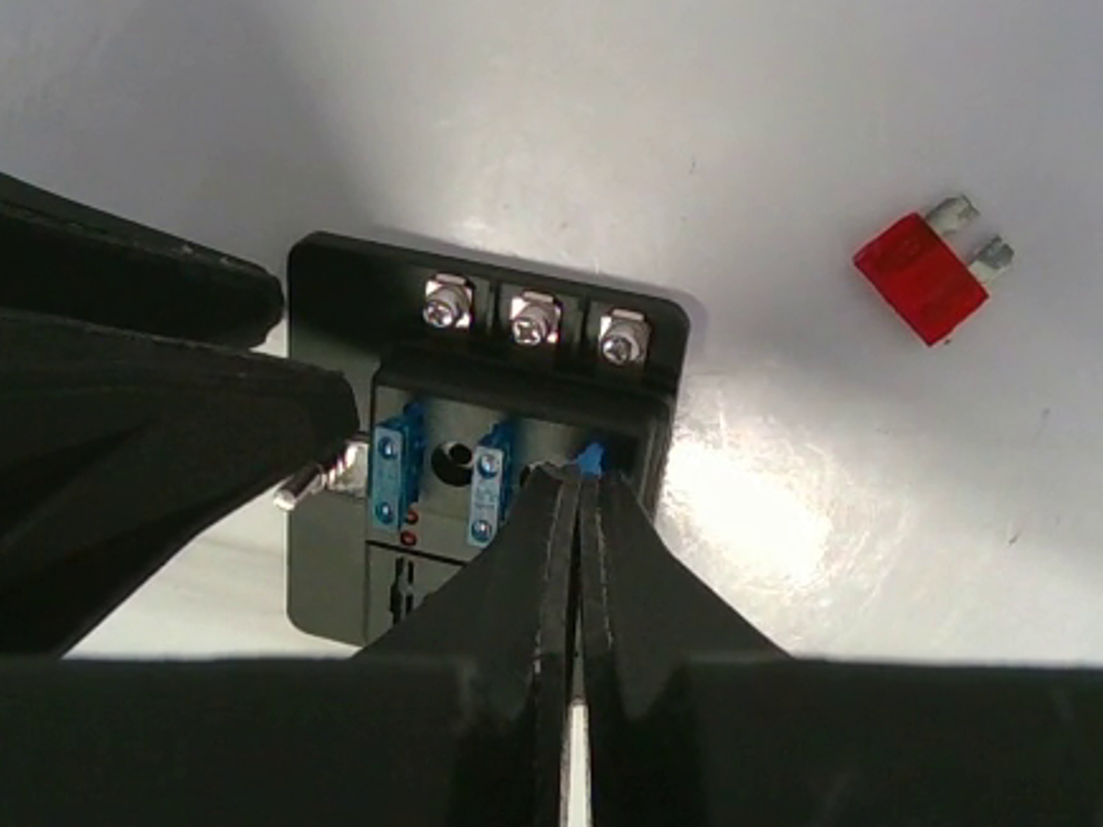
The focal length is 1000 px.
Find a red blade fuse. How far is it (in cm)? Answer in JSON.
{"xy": [931, 287], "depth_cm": 15.2}
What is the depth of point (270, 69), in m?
0.16
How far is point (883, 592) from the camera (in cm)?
17.9
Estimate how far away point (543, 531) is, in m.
0.11
